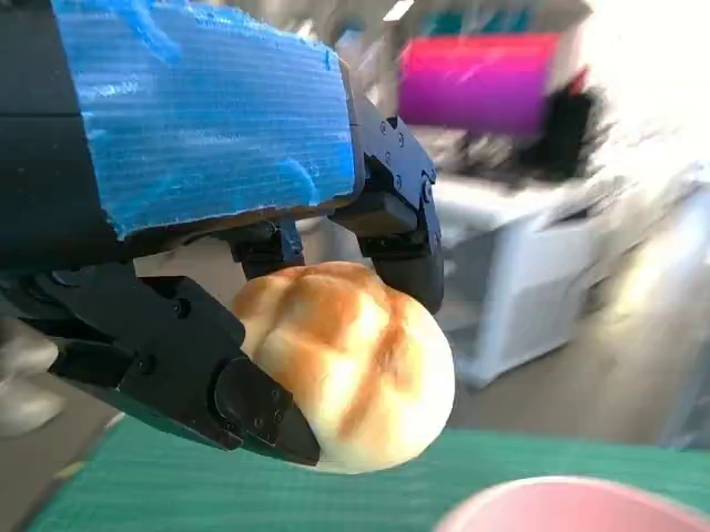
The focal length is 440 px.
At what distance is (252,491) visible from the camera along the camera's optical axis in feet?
1.06

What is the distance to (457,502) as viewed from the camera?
327 millimetres

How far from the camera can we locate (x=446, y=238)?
135.9cm

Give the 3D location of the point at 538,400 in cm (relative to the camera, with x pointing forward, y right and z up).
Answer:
(143.4, 61.3, -43.8)

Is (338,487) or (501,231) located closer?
(338,487)

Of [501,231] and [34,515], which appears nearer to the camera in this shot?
[34,515]

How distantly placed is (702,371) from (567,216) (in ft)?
2.18

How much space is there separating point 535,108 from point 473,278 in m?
0.61

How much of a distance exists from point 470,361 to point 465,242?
44.3 cm

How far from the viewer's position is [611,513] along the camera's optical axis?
23.1 cm

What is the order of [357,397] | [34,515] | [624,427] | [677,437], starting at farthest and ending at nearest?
1. [624,427]
2. [677,437]
3. [34,515]
4. [357,397]

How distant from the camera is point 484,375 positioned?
1467 mm

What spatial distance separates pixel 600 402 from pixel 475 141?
99.9cm

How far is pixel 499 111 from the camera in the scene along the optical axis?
149.3 cm

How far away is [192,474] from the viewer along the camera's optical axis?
33.2 centimetres

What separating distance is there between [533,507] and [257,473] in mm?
205

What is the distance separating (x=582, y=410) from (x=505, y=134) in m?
0.96

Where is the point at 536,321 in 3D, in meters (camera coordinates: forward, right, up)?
(1.537, 0.648, -0.189)

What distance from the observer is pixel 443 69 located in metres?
1.56

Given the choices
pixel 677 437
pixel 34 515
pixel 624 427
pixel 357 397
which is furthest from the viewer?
pixel 624 427

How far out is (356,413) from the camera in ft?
0.39

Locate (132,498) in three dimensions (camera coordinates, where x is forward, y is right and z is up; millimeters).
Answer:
(307, -158, -164)

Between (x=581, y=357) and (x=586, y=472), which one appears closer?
(x=586, y=472)
